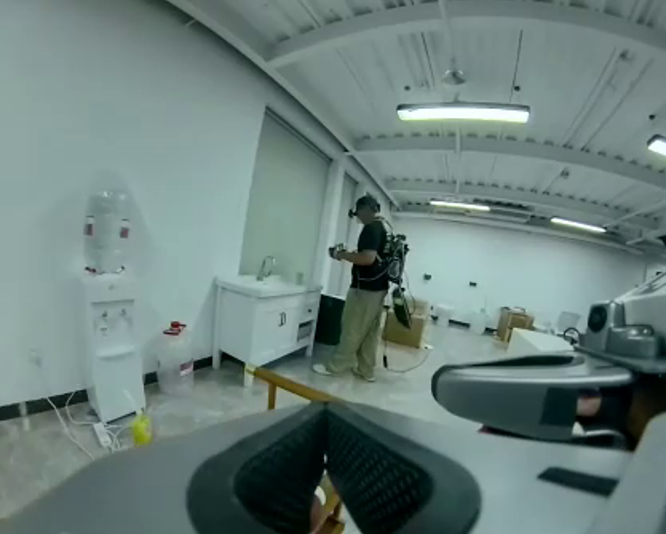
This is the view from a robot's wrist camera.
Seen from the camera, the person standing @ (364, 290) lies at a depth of 2.058 meters.
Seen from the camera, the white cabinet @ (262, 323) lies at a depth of 1.742 meters.
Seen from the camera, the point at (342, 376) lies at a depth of 2.159 meters.
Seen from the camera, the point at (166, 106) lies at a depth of 1.248 meters.
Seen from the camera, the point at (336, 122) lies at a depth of 2.858 meters.
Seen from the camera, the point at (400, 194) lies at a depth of 5.072 meters.
